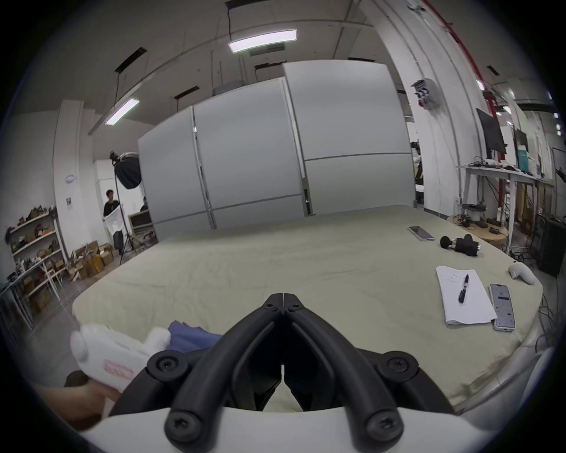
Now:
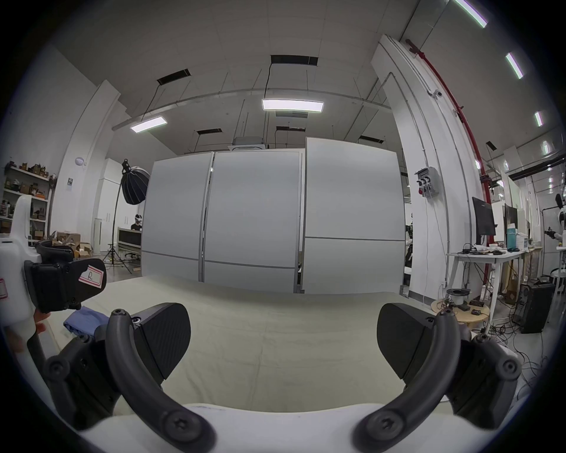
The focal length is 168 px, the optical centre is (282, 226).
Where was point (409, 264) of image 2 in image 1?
[421, 182]
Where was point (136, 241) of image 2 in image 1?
[148, 219]
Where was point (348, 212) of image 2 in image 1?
[344, 128]
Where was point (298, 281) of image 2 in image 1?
[308, 207]
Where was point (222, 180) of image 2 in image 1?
[208, 131]
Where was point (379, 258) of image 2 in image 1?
[386, 172]
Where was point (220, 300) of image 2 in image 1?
[229, 239]
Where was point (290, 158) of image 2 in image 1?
[271, 88]
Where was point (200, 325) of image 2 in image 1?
[210, 264]
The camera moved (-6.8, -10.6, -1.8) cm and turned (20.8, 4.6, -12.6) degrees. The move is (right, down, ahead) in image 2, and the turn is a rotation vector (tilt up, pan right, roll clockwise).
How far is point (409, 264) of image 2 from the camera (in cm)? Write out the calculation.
In image 1: (421, 182)
Lens distortion: too large to triangulate
Depth ≈ 298.5 cm
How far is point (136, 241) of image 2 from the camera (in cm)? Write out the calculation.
In image 1: (148, 219)
Lens distortion: too large to triangulate
Depth ≈ 283.8 cm
